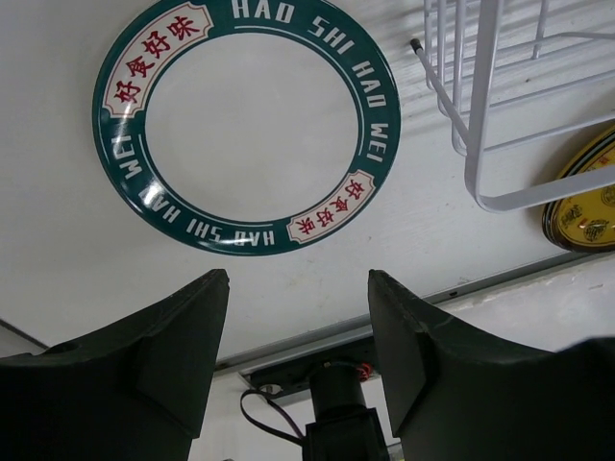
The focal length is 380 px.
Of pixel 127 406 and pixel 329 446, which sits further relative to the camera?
pixel 329 446

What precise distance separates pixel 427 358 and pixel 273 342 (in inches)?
14.66

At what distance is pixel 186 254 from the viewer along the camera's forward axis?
310 millimetres

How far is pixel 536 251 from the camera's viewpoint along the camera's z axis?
38.4 centimetres

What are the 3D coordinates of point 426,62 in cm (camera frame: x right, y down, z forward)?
(6.2, -9.3, 20.0)

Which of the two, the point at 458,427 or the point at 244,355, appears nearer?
the point at 458,427

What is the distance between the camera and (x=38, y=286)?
308 mm

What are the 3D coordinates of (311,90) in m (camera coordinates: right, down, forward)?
(0.001, -0.086, 0.221)

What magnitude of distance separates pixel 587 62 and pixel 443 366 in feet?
0.921

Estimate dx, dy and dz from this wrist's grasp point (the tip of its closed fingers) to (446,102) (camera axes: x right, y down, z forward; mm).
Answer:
(69, -78, 24)

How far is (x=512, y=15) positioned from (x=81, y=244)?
0.331 meters

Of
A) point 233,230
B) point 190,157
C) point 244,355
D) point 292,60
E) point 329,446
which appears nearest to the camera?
point 292,60

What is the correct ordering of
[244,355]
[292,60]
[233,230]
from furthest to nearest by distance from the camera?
[244,355], [233,230], [292,60]

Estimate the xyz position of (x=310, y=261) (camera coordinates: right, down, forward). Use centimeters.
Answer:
(0.1, 2.3, 34.0)

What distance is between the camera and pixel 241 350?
427 mm

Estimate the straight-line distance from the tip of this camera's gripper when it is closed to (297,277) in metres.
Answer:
0.204

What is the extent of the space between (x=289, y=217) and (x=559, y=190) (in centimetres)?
17.1

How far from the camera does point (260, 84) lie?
21.6 centimetres

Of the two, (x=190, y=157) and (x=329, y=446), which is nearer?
(x=190, y=157)

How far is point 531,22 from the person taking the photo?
224 millimetres

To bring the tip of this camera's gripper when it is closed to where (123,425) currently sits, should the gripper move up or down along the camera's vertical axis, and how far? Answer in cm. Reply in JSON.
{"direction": "down", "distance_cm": 1.9}

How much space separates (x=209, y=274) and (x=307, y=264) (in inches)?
8.27

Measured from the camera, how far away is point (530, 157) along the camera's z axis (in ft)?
0.972

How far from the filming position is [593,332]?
1.752 feet

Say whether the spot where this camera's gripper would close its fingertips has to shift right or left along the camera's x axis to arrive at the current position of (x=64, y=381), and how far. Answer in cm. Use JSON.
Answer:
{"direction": "left", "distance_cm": 2.9}

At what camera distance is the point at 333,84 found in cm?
21.8

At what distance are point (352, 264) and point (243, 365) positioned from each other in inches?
7.91
